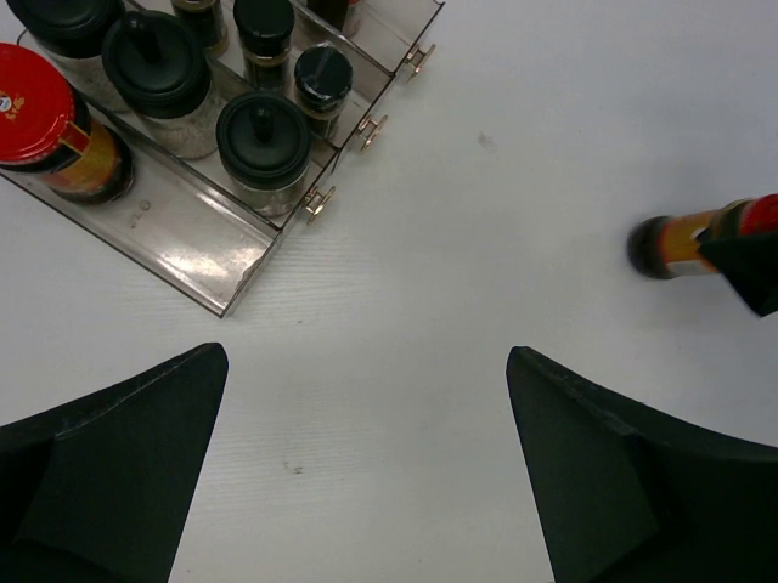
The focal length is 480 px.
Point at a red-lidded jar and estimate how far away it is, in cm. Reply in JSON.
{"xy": [52, 142], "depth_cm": 26.1}
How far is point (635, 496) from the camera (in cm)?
7.3
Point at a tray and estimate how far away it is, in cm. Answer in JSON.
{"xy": [182, 225], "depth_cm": 40.1}
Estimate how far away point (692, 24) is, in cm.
52.5
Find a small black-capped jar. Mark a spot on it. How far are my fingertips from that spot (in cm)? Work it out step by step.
Where the fingertips would meet: pixel (366, 353), depth ≈ 14.9 cm
Small black-capped jar: pixel (263, 134), depth ≈ 29.9 cm
Ahead = object depth − fingertip depth = 29.9 − 14.9 = 15.0 cm
Right of the fingertips ≈ -7.1 cm
Down from the fingertips ≈ -12.1 cm
Straight-line distance = √(ahead² + right² + down²) = √(15.0² + (-7.1)² + (-12.1)²) = 20.5 cm
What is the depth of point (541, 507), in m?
0.118
